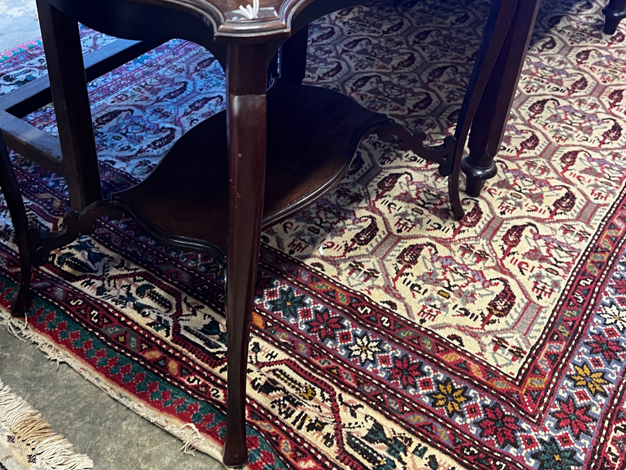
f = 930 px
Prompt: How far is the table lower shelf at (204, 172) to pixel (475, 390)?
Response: 2.1 ft

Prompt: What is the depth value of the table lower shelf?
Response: 5.8 ft

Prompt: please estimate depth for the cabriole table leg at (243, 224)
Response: 4.2 ft

